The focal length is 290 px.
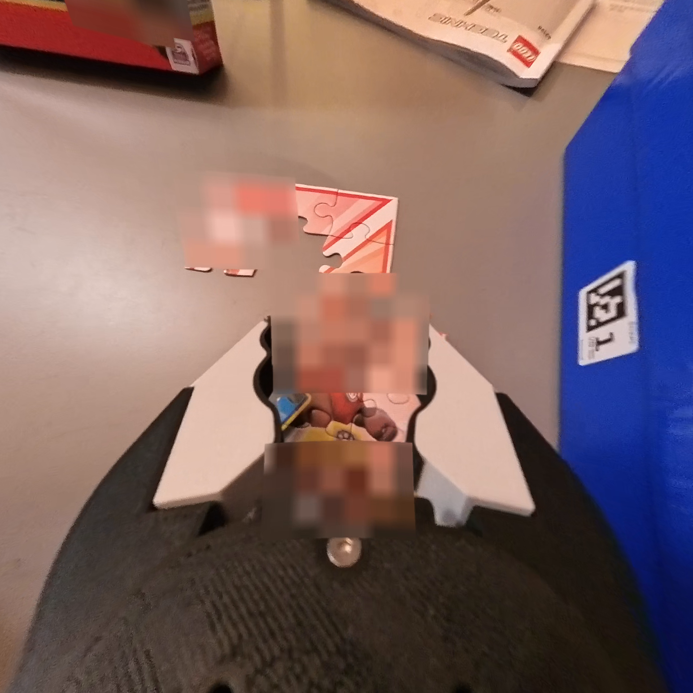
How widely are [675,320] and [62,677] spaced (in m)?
0.168

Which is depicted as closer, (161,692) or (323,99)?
(161,692)

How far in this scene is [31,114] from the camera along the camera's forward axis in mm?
192

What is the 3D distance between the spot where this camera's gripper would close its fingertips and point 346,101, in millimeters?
163

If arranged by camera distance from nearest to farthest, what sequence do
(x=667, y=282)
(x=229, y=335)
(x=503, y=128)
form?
(x=667, y=282)
(x=229, y=335)
(x=503, y=128)

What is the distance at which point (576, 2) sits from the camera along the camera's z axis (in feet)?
0.716

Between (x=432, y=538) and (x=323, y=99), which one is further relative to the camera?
(x=323, y=99)

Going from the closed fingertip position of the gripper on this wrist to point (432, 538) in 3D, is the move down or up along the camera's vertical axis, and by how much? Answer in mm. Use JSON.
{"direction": "down", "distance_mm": 48}

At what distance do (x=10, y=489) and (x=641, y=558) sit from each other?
25.4 centimetres

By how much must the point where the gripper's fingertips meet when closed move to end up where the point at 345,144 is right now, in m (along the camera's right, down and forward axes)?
(0.000, -0.119, 0.040)

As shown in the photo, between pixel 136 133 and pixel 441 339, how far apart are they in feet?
0.771

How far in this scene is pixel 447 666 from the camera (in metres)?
0.038

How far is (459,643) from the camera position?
4.0cm

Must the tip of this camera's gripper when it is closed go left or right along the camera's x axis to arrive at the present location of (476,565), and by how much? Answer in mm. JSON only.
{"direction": "right", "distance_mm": 21}

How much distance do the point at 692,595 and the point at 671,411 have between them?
0.049 m

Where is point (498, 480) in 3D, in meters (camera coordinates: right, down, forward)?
(0.034, 0.030, 0.064)

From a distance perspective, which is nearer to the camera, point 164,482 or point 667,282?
point 164,482

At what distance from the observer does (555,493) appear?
0.062 metres

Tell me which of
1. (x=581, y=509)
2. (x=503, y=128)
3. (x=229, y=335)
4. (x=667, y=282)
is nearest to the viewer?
(x=581, y=509)

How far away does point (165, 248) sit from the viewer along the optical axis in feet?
0.557

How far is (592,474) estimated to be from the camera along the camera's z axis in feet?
0.392

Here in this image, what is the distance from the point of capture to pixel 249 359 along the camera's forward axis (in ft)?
0.335

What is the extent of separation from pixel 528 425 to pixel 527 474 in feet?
0.052

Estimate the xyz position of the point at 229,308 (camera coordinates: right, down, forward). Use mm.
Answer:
(-65, -21, 161)

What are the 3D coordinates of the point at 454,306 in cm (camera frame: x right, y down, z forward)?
(6.1, -2.3, 16.4)

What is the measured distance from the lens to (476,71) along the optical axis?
211 millimetres

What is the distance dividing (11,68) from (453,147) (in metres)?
0.311
